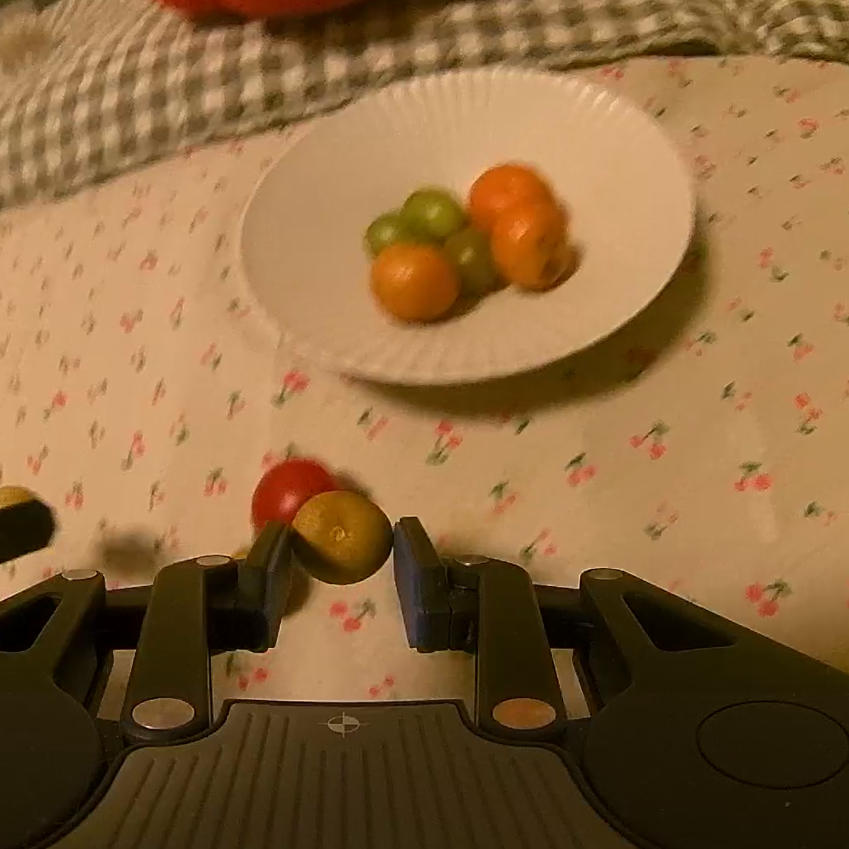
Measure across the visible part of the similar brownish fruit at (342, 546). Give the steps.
Physical span: about 2.1 cm
Edge pixels: (337, 490), (347, 584)
Span in the image = sqrt((347 - 337)^2 + (584 - 490)^2) = 95 px
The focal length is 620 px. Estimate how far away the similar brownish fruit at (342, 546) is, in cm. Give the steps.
Depth = focal length * physical span / span in the image = 620 * 2.1 / 95 = 13.7 cm
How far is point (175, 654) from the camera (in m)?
0.069
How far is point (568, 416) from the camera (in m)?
0.231
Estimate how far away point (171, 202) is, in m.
0.399
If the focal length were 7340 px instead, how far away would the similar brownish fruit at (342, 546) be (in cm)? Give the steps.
Depth = focal length * physical span / span in the image = 7340 * 2.1 / 95 = 162.3 cm
